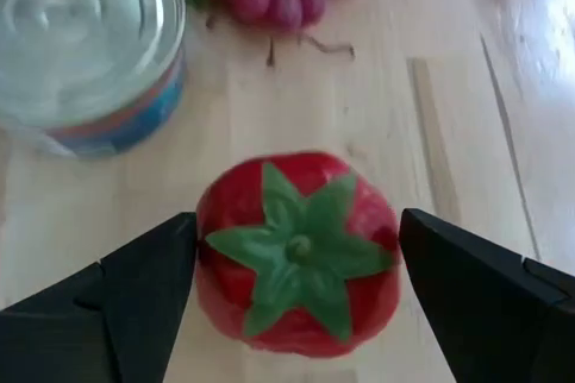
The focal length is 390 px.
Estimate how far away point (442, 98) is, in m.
0.187
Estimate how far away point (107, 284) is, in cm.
6.5
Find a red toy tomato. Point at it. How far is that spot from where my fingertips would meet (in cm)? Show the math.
Where the fingertips would meet: pixel (308, 231), depth ≈ 10.9 cm
Red toy tomato: pixel (298, 274), depth ≈ 9.9 cm
Forward = object depth − fingertip depth = 9.9 − 10.9 = -1.0 cm
Right of the fingertips ≈ -0.4 cm
Down from the fingertips ≈ 0.9 cm
Distance = √(forward² + right² + down²) = √((-1.0)² + (-0.4)² + 0.9²) = 1.4 cm
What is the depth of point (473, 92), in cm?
19.0
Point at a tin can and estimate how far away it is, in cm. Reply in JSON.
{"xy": [49, 31], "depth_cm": 13.1}
